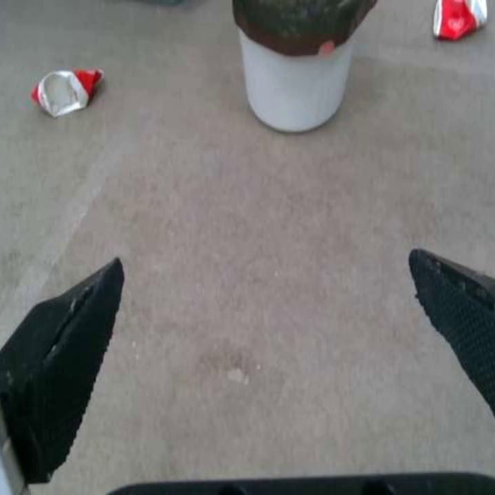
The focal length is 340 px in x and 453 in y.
The estimate for the length of the crushed red-and-white cup at (64,91) is 0.16 m.
The distance from the camera to the crushed red-and-white cup at (64,91) is 0.80 m.
